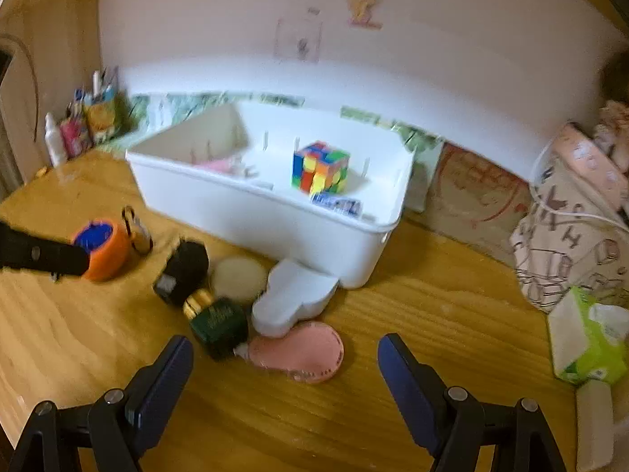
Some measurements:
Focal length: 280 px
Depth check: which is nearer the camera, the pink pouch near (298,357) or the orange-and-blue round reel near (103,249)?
pink pouch
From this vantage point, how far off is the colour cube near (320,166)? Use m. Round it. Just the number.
0.32
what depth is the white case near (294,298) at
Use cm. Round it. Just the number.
21
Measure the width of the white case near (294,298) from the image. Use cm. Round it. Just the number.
5
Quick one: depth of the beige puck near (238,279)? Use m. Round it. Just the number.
0.24
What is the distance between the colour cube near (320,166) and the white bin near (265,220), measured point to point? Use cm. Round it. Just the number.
13
